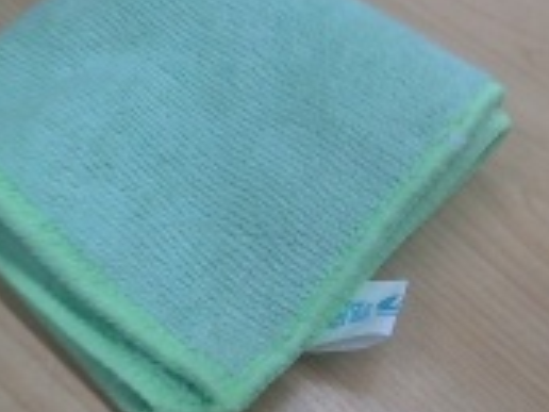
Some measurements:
How do pixel (266,305) and pixel (106,100) compare, which is closer to the camera?
Pixel (266,305).
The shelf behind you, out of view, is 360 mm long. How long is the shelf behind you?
360 mm
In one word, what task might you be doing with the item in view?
Folding
Pixel (240,221) is how far from the camera in inches?
~6.4 in.
Camera distance of the cloth at pixel (196,177) in inches?
~6.7 in.
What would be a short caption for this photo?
Folded green cloth on a wooden surface
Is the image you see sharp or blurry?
Somewhat blurry
Tell me if pixel (52,352) is nearer to the camera than 3 in.
No.
